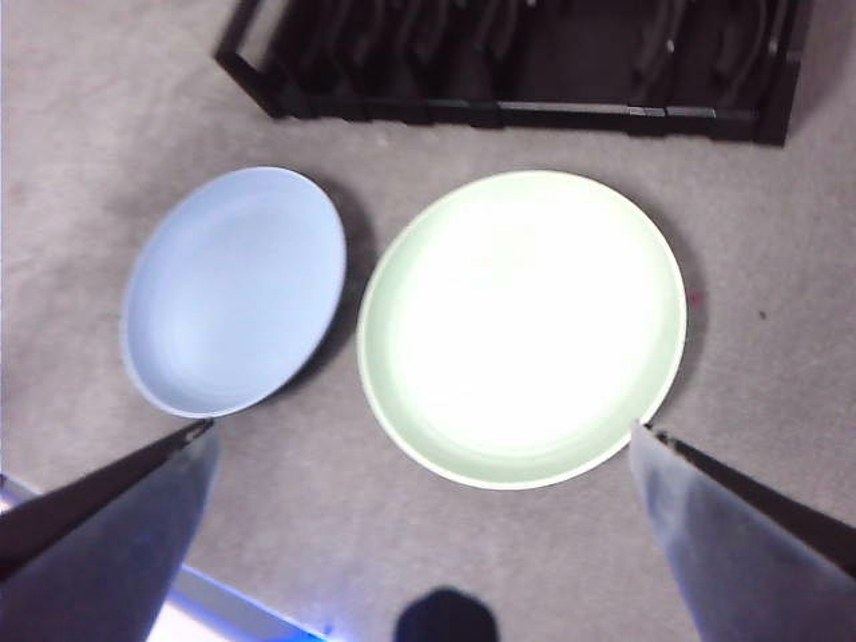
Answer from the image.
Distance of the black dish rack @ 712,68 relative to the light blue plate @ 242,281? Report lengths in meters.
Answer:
0.366 metres
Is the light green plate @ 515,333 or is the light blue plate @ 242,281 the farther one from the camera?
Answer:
the light blue plate
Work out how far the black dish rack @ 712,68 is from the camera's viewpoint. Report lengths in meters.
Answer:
0.382 metres
